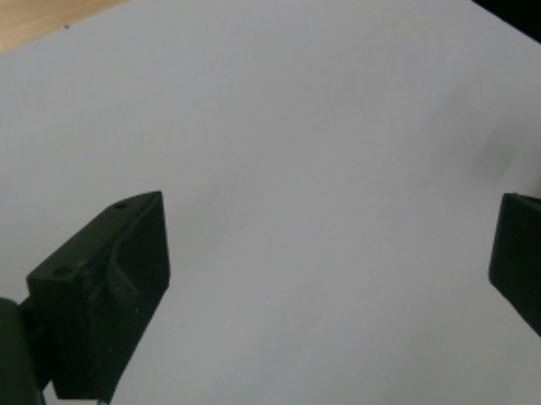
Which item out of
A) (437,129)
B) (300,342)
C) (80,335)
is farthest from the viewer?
(437,129)

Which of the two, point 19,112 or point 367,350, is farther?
point 19,112

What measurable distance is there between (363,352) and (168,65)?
25.2cm

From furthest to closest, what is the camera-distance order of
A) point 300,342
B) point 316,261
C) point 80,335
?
1. point 316,261
2. point 300,342
3. point 80,335

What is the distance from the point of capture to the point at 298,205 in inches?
10.92

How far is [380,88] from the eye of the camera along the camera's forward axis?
36.1cm

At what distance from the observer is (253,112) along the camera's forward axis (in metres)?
0.313

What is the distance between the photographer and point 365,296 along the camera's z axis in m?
0.252

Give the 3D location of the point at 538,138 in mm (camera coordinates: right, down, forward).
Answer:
(254, -61, 370)

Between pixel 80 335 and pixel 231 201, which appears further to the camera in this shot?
pixel 231 201

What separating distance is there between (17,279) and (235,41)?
0.809ft

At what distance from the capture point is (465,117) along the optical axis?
0.365 metres

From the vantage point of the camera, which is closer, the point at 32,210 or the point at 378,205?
the point at 32,210

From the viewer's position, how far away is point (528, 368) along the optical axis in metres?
0.248

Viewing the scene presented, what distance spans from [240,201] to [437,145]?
0.598ft

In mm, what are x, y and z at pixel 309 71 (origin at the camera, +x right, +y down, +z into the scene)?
(35, -114, 352)

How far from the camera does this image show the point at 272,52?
0.354 meters

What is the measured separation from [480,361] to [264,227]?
0.160 m

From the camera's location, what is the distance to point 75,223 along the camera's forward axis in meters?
0.240

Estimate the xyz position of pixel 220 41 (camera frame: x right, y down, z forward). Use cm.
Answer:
(-4.2, -13.7, 34.8)

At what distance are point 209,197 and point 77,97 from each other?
0.120 meters

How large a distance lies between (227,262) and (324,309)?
0.065 metres

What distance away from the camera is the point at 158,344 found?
8.45 inches
